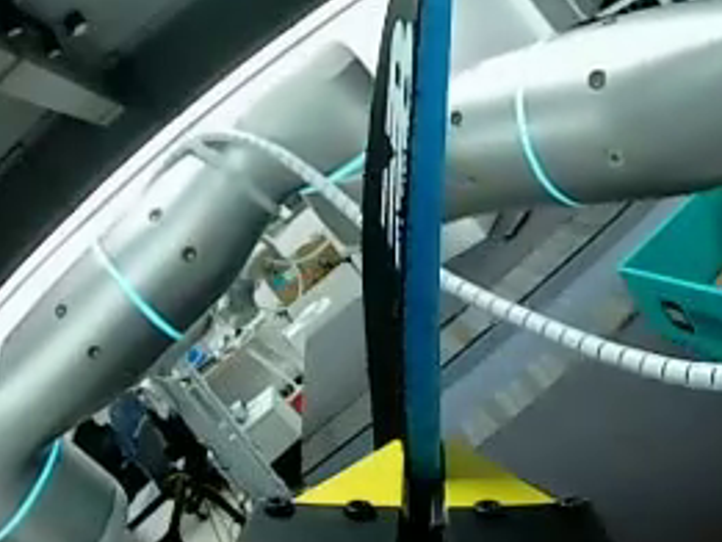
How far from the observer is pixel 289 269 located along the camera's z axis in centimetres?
471.9

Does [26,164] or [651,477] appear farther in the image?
[26,164]

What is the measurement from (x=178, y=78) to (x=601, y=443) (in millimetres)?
4850

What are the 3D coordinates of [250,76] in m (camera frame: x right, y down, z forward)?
(-0.984, -1.663, 4.770)

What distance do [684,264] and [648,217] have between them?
21.55 inches

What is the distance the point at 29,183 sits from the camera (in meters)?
4.75

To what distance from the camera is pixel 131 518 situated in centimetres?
211.4

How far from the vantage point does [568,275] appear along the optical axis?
130.4 cm

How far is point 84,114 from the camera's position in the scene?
4.24 metres

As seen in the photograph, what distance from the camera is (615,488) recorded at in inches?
24.52

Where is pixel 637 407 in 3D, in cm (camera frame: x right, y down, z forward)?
(37.1, 19.3, 71.4)

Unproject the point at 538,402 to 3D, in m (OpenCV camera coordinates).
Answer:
(0.291, 0.223, 0.922)

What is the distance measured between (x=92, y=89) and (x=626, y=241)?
4.08 m

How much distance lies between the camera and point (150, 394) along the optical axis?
2.10 meters

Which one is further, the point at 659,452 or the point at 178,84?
the point at 178,84

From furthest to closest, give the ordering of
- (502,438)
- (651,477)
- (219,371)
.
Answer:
(219,371) > (502,438) > (651,477)

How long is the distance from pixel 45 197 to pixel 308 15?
2.91m

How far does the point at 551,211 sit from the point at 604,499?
1278 mm

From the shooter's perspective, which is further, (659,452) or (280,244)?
(280,244)

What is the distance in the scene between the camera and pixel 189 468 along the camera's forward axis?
2.42 metres

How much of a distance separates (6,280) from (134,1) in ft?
9.15

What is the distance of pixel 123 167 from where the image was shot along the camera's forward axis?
15.692ft

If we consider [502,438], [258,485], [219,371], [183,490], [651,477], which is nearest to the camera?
[651,477]
